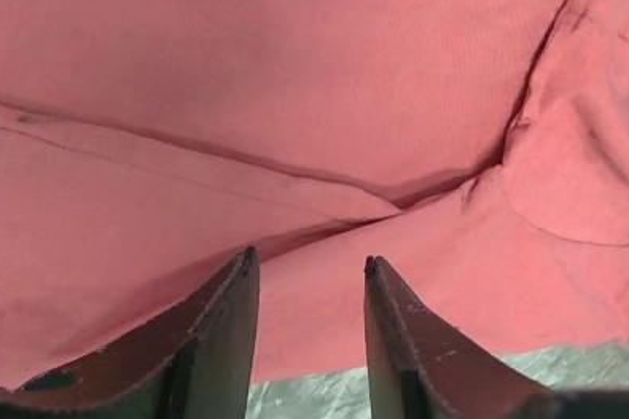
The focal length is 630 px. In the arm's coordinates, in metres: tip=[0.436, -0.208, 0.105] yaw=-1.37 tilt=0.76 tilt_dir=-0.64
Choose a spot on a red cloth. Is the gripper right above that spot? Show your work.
Red cloth: pixel (144, 42)
Spot straight below the gripper: (178, 164)
Error right in the picture: about -0.006 m
Error up in the picture: about 0.041 m
Picture right, in the arm's axes = (cos(yaw), sin(yaw)) = (cos(-1.37), sin(-1.37)) = (0.199, -0.980)
Picture up, in the arm's axes = (-sin(yaw), cos(yaw)) = (0.980, 0.199)
Move = error right * picture right + error up * picture up = -0.006 * (0.199, -0.980) + 0.041 * (0.980, 0.199) = (0.039, 0.014) m
Target = tip + move = (0.436, -0.208) + (0.039, 0.014) = (0.475, -0.194) m
Length of the move = sqrt(0.039^2 + 0.014^2) = 0.041 m
Lined up (within 0.02 m)? 0.041 >= 0.02, so no
